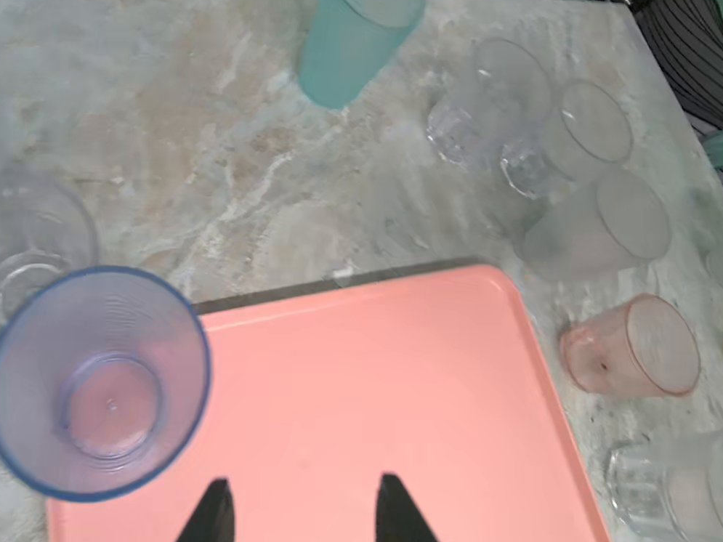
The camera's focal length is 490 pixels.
The picture puts the spot at <336, 341> at a depth of 384 mm.
The range from the camera to the spot at <328, 320> is 386 mm.
The distance from the camera to the spot at <586, 219> is 422 mm.
Between the spot at <291, 420> and the spot at <322, 100>, the lens is nearest to the spot at <291, 420>.
Looking through the camera, the spot at <317, 344> is about 377 mm away.
